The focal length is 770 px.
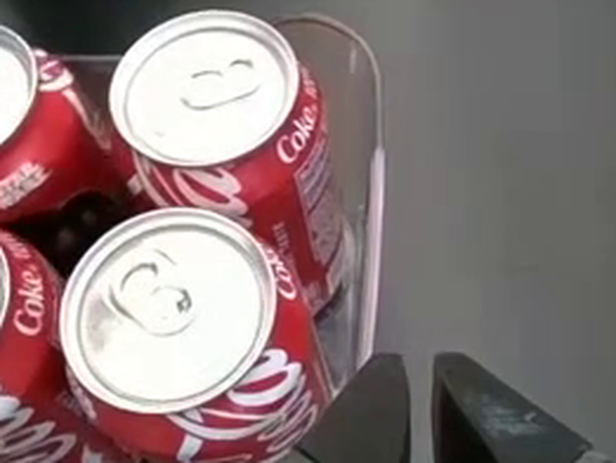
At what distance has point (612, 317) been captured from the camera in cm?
33.1

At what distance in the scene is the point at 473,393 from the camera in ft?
0.29

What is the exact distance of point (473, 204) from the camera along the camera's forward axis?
36.0cm

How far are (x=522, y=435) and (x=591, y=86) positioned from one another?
13.80 inches

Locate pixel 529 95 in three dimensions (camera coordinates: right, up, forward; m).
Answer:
(0.114, 0.069, 0.388)

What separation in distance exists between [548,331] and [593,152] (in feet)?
0.33

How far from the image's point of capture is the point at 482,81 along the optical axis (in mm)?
393

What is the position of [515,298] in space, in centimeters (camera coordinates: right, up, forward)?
(9.3, -3.0, 33.7)

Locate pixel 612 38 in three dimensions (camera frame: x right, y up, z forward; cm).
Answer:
(16.3, 10.3, 40.3)

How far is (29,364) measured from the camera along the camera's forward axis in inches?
7.34

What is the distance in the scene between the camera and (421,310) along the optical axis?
0.34 meters

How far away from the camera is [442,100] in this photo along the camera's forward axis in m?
0.39

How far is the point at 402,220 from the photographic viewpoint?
1.169ft

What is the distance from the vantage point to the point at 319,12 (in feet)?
1.37
